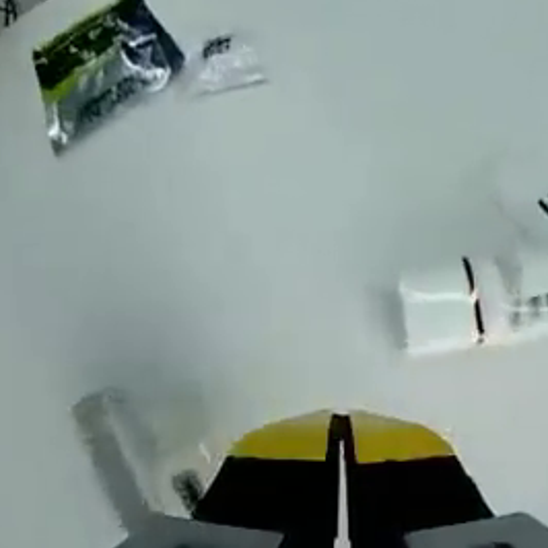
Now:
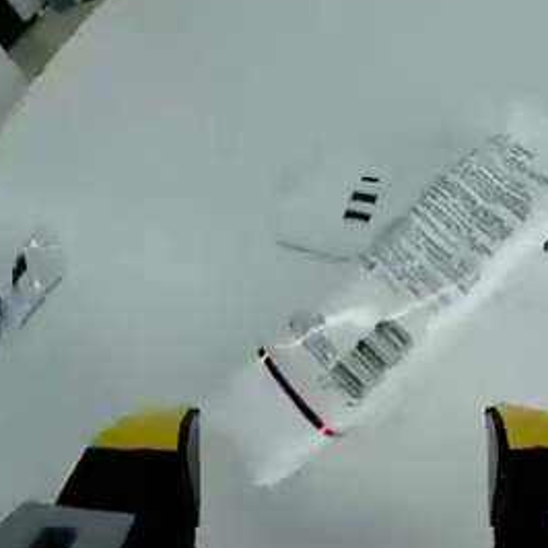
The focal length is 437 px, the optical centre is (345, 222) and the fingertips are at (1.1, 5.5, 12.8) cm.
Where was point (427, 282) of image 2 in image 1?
out of view
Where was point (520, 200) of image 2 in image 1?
out of view
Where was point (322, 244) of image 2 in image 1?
[515, 213]
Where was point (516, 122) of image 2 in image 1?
out of view
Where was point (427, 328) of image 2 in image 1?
out of view
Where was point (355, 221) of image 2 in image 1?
[543, 211]
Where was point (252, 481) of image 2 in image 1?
[405, 346]
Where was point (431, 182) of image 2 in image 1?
out of view
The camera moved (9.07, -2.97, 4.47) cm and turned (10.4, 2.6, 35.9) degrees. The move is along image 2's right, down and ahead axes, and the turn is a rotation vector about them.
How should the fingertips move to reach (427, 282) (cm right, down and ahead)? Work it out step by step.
In image 1: out of view, so can't triangulate
Depth ≈ 17.1 cm
Right of the camera = (x - centre x) * depth / focal length = (427 - 345) * 17.1 / 437 = 3.2 cm
Down from the camera = (y - centre y) * depth / focal length = (282 - 222) * 17.1 / 437 = 2.3 cm
Offset = (right, down, depth) - fingertips = (3.2, 2.3, 17.1) - (1.1, 5.5, 12.8) = (2.1, -3.2, 4.3) cm
Between the fingers? no
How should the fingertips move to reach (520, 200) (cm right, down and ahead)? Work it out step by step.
In image 1: out of view, so can't triangulate
Depth ≈ 17.7 cm
Right of the camera ≈ 7.5 cm
Down from the camera ≈ -0.9 cm
Offset = (right, down, depth) - fingertips = (7.5, -0.9, 17.7) - (1.1, 5.5, 12.8) = (6.4, -6.4, 4.9) cm
Between the fingers? no
